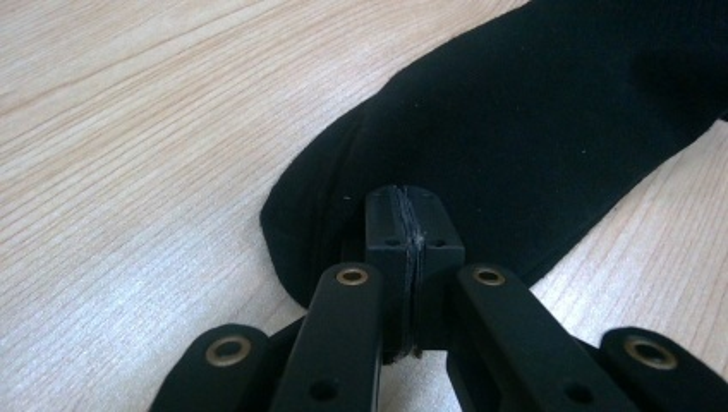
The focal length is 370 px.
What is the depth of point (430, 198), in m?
0.096
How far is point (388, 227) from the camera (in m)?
0.082
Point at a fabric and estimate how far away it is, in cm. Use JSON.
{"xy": [526, 122], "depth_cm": 12.6}
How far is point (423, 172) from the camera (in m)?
0.108
